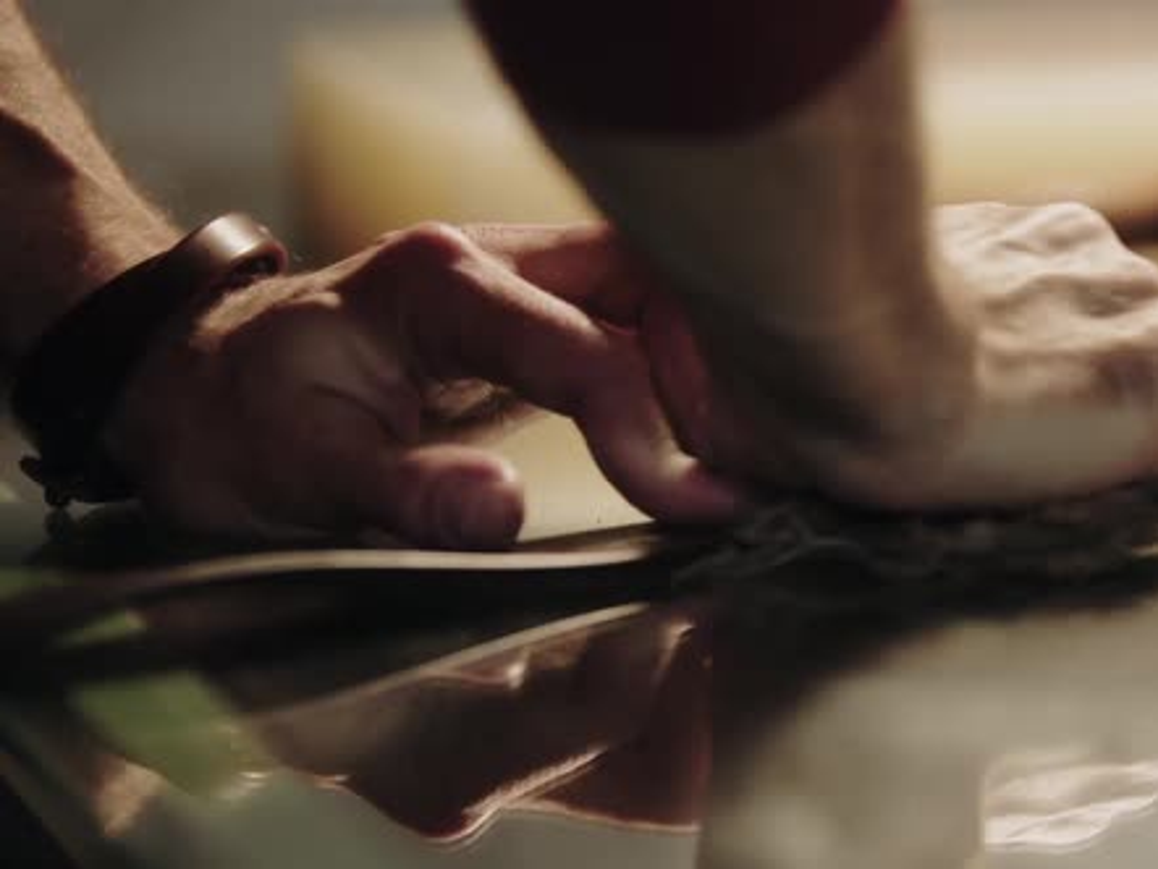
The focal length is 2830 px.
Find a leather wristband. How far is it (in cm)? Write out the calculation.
Location: (116, 352)
Endpoints: (22, 469), (237, 215)
Span in pixels = √((237 − 22)² + (469 − 215)²) = 333 px
Physical span ≈ 6.3 cm
Distance = focal length × physical span ÷ span in pixels = 2830 × 6.3 ÷ 333 = 53.5 cm
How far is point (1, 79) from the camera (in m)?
0.575
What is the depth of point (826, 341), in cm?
44.6
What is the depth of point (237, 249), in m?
0.541
